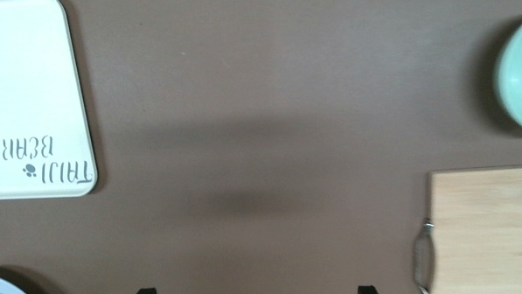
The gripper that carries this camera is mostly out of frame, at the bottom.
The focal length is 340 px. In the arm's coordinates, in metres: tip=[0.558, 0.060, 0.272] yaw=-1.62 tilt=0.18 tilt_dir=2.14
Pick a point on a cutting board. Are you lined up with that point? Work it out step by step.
Cutting board: pixel (496, 215)
Spot straight below the gripper: (302, 168)
Offset right in the picture ≈ 0.232 m
Offset up in the picture ≈ -0.052 m
Picture right, in the arm's axes = (cos(yaw), sin(yaw)) = (cos(-1.62), sin(-1.62)) = (-0.049, -0.999)
Picture up, in the arm's axes = (-sin(yaw), cos(yaw)) = (0.999, -0.049)
Move = offset right * picture right + offset up * picture up = 0.232 * (-0.049, -0.999) + (-0.052) * (0.999, -0.049) = (-0.063, -0.229) m
New position = tip + move = (0.558, 0.060) + (-0.063, -0.229) = (0.495, -0.169) m
Distance to move = sqrt((-0.063)^2 + (-0.229)^2) = 0.238 m
Lined up (within 0.02 m)? 0.238 >= 0.02, so no
